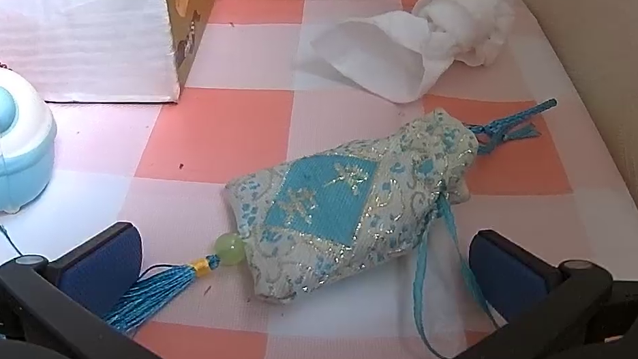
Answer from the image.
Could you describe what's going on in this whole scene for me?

A small patterned pouch with a tassel and a pale green bead lies on a pink-and-white checked cloth, between the two open fingers of a gripper. A crumpled white tissue sits behind it, with part of a white box at the upper left. A rounded light blue and white object is partly visible at the left edge.

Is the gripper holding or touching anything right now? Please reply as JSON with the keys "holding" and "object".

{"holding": false, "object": null}

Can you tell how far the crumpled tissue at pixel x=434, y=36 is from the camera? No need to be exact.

21 centimetres.

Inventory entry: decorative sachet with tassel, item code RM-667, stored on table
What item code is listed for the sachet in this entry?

RM-667

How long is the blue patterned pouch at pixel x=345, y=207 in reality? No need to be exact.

7 centimetres.

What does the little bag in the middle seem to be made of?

It seems to be made of woven fabric with shiny metallic threads.

